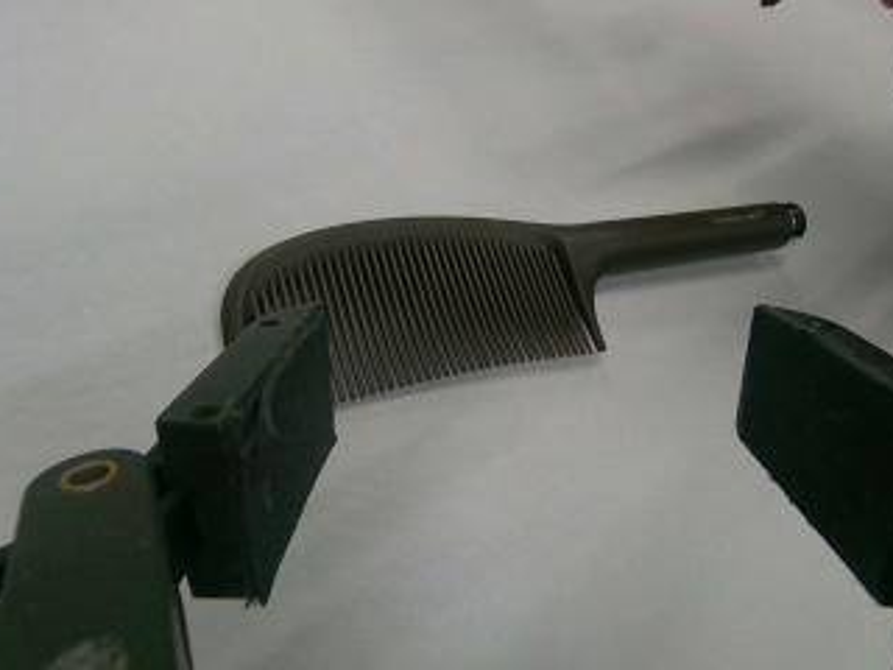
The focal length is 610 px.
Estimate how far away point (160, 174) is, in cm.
16.9
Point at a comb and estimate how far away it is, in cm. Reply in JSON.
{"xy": [442, 286], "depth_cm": 17.6}
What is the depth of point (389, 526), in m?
0.144
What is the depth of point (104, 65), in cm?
18.0
